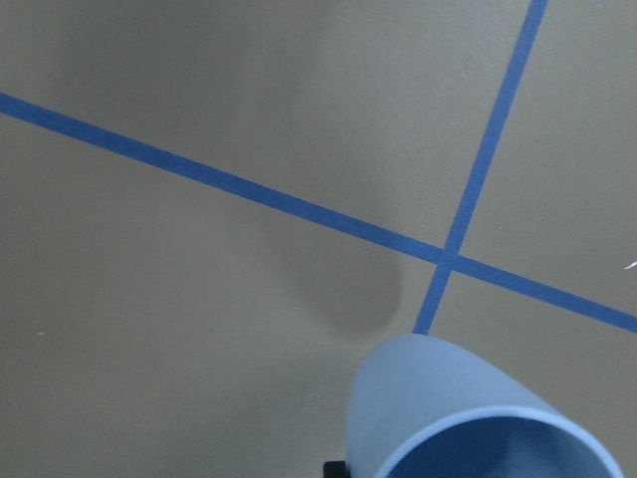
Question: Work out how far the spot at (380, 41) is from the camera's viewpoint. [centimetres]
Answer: ~26.1 cm

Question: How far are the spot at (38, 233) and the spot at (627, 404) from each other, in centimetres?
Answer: ~38.0 cm

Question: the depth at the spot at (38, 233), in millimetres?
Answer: ~251 mm

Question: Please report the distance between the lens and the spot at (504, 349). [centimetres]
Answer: ~29.1 cm

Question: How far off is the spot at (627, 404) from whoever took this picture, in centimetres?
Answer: ~30.7 cm

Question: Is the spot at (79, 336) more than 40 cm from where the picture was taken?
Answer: No

